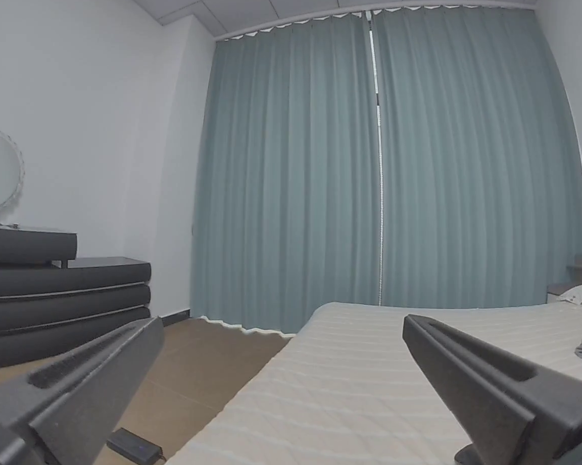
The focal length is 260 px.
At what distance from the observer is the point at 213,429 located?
0.472m

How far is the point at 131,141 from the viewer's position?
200.8 centimetres

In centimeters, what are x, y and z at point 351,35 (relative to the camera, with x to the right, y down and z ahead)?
(56.4, -174.6, 190.9)

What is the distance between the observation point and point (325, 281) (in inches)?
77.77

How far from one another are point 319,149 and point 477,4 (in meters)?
2.084

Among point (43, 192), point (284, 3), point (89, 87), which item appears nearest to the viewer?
point (43, 192)

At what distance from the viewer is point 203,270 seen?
91.47 inches

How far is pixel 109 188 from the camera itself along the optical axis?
1873mm

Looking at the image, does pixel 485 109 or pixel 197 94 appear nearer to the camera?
pixel 485 109

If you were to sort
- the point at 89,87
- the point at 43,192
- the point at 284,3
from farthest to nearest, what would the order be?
the point at 284,3
the point at 89,87
the point at 43,192

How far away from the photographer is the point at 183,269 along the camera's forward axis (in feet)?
7.455

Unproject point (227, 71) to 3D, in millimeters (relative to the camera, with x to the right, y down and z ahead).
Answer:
(-657, -1631, 2315)

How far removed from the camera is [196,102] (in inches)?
87.89

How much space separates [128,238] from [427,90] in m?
2.765

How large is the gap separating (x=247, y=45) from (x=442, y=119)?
201.9 centimetres

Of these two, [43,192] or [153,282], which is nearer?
[43,192]

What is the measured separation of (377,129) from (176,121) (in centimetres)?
169.6

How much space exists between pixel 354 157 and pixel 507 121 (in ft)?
4.141

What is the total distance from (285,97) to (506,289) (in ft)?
7.684

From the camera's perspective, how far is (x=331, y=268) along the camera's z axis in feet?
6.442

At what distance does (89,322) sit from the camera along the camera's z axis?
140.1 centimetres

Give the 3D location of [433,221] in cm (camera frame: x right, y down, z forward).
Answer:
(102.0, -6.1, 174.3)

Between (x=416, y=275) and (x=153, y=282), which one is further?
(x=153, y=282)
